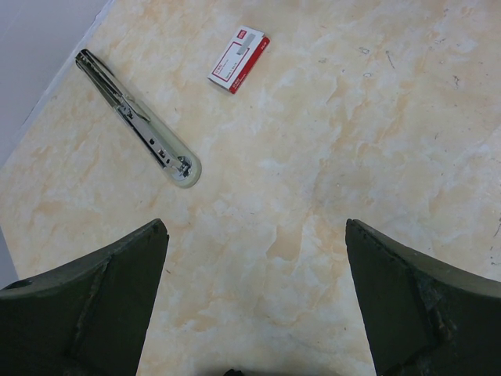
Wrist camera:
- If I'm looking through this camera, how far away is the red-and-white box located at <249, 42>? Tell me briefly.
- Along the camera's viewing axis, the red-and-white box located at <249, 42> is 32.0 centimetres out.
